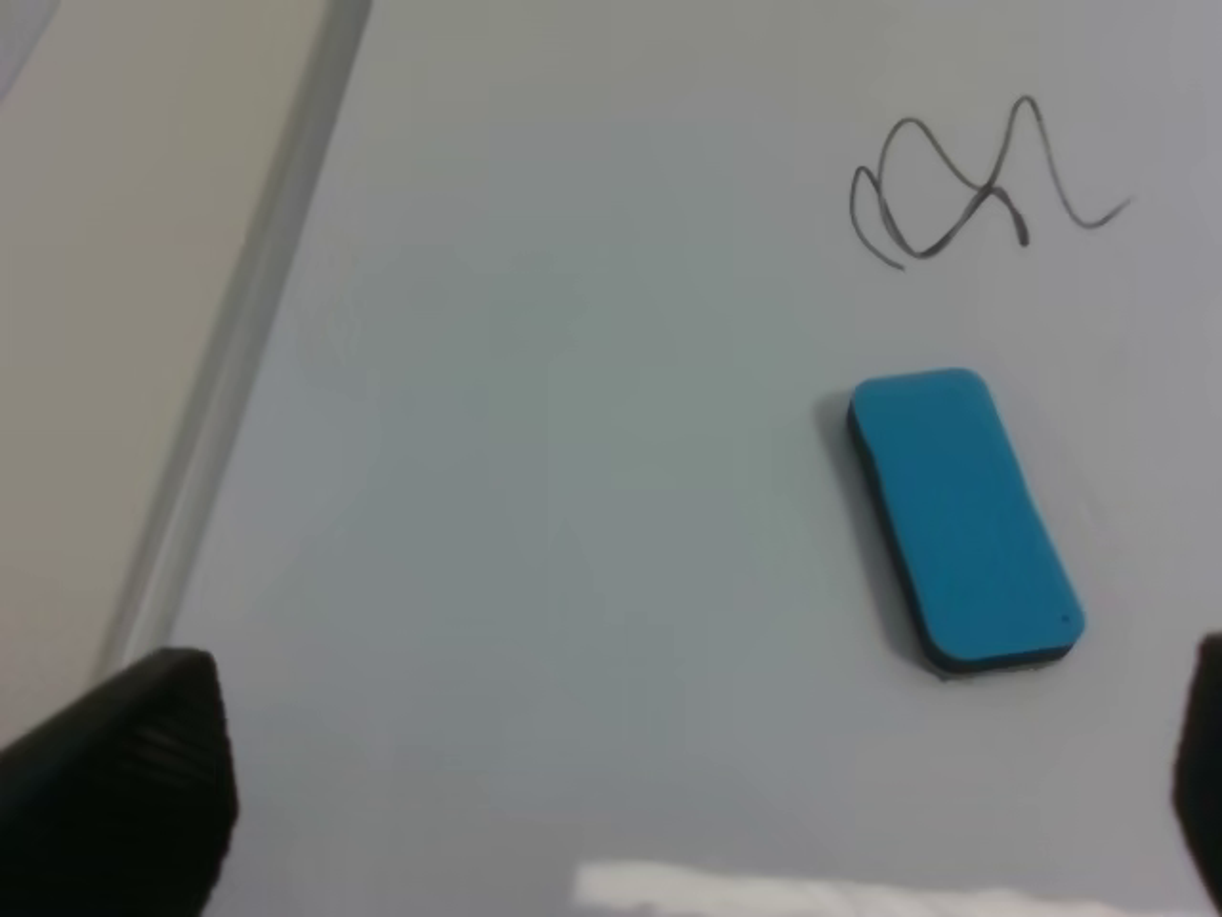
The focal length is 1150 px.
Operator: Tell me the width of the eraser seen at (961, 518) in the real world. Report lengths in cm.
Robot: Around 4.5cm, I'd say.
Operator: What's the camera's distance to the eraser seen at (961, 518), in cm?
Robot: That's 34.3cm.
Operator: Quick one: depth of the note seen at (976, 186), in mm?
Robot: The camera is 424mm from the note seen at (976, 186).
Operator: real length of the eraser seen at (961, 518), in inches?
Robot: 3.8in or so.
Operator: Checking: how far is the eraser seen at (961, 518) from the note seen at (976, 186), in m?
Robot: That's roughly 0.146m.
